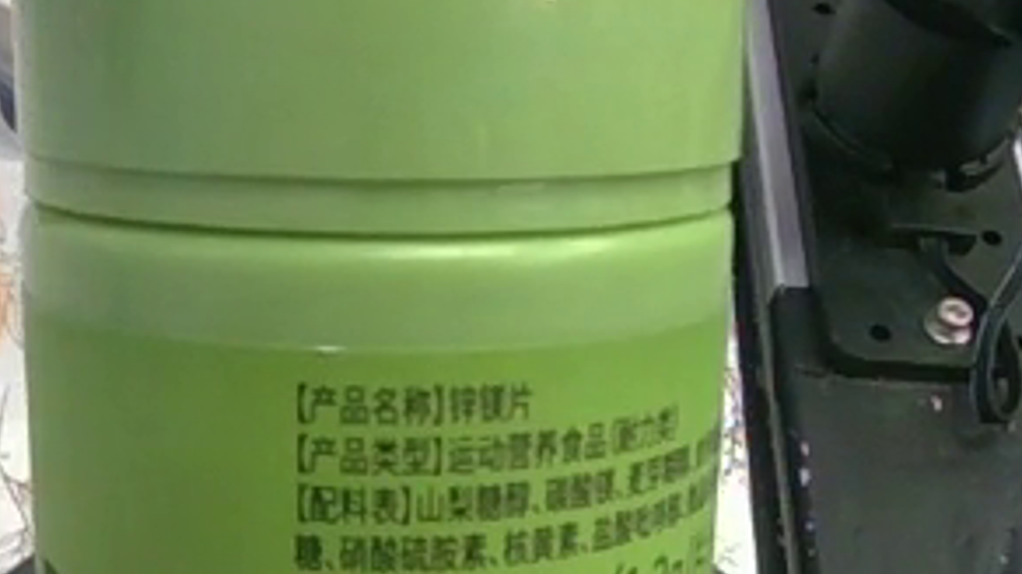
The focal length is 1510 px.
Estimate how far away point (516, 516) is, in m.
0.088
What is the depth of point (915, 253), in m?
0.452
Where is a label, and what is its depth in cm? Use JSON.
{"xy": [372, 547], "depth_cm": 8.6}
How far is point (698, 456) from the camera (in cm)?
9.8
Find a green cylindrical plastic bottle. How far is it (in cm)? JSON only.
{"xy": [383, 103], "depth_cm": 8.0}
